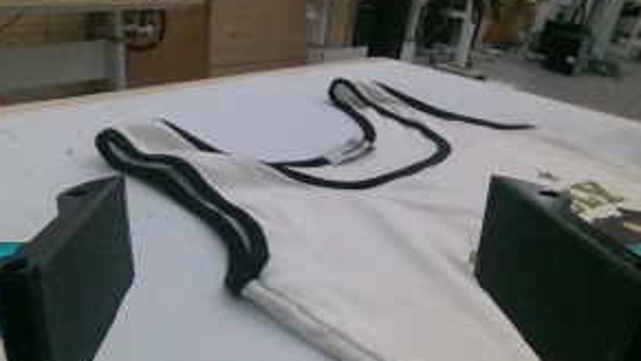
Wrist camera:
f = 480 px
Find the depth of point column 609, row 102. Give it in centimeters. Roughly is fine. 322
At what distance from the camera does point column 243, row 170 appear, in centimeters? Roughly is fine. 30
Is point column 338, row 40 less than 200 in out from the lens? Yes
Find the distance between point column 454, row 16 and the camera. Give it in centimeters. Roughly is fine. 355
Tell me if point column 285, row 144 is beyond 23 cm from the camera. Yes
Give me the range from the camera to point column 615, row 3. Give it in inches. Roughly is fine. 154
